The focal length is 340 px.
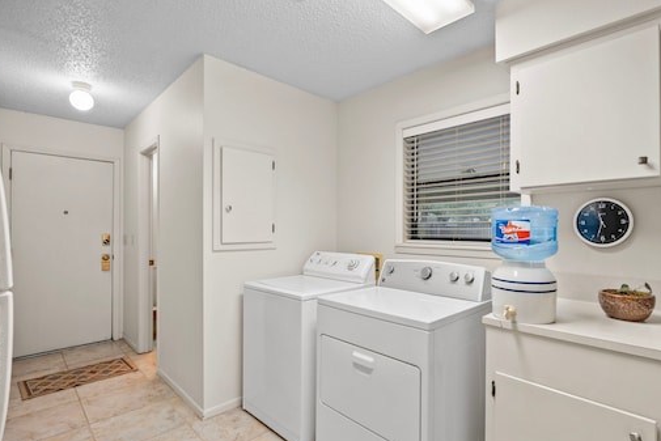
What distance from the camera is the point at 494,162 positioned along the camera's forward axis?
2.15 metres

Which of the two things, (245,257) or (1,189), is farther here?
(245,257)

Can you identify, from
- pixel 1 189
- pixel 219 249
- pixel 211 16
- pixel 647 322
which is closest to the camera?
pixel 1 189

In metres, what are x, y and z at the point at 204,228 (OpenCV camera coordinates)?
(-0.84, 0.06, 2.43)

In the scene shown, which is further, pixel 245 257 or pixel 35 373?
pixel 35 373

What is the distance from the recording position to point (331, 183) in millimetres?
3210

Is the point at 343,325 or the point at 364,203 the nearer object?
the point at 343,325

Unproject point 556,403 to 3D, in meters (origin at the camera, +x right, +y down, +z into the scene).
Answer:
(0.89, 0.72, 1.24)

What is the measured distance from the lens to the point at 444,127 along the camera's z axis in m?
2.38

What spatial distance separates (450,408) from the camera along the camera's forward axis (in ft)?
4.86

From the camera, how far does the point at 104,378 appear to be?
3.15 metres

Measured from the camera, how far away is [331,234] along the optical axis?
3192 millimetres

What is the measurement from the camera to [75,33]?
229 cm

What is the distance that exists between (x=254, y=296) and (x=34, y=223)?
9.64 ft

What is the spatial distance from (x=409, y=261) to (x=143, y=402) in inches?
89.6

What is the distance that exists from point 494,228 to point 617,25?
99 centimetres

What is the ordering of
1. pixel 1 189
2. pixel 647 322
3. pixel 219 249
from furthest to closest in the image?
pixel 219 249 > pixel 647 322 > pixel 1 189

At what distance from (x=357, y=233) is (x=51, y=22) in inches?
92.9

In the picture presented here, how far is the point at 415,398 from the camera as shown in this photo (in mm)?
1425

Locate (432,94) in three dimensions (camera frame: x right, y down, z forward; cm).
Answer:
(74, -90, 246)

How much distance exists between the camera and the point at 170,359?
9.55 ft

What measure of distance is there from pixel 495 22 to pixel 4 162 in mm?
4459

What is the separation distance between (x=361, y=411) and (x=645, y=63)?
1.97 m
